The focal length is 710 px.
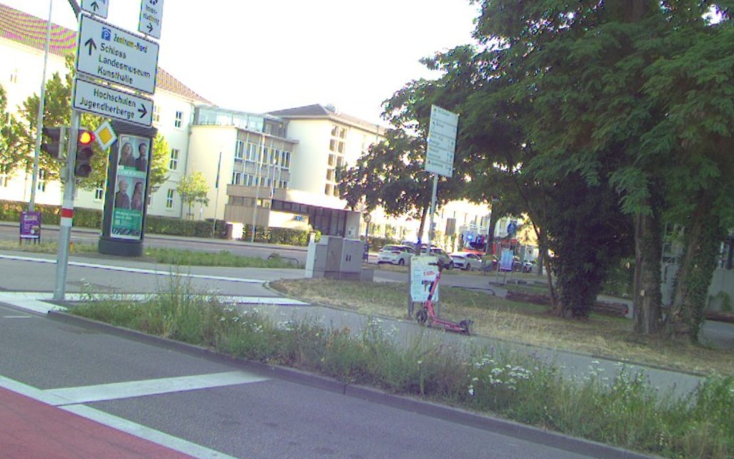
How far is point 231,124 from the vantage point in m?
77.3

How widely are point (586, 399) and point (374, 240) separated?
6913cm

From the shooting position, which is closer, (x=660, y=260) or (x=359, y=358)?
(x=359, y=358)

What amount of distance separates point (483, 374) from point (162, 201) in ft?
227

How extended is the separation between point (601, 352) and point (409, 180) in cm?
2379

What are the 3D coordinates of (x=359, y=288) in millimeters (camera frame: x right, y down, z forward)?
(-229, 1658, 20712)

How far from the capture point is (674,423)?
7115 mm

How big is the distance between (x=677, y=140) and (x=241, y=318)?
8420mm

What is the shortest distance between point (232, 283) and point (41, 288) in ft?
18.1

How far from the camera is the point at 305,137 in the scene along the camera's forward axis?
262ft

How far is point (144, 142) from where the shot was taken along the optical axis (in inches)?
939

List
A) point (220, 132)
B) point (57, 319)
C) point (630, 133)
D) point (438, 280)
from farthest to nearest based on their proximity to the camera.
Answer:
point (220, 132), point (630, 133), point (438, 280), point (57, 319)

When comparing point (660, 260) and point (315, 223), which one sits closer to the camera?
point (660, 260)

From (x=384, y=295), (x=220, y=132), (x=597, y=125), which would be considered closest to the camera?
(x=597, y=125)

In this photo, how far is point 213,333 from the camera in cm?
961

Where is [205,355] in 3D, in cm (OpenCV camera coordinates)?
(-212, 158, 905)

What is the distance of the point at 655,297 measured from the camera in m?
16.4

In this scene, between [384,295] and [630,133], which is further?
[384,295]

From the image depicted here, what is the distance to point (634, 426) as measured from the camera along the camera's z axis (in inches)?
276

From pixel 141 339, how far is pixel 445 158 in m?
7.34

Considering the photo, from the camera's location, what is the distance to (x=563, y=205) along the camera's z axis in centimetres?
2087

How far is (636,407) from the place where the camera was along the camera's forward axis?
710cm

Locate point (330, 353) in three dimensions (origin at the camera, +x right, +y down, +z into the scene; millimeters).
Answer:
(-462, 1480, 8720)
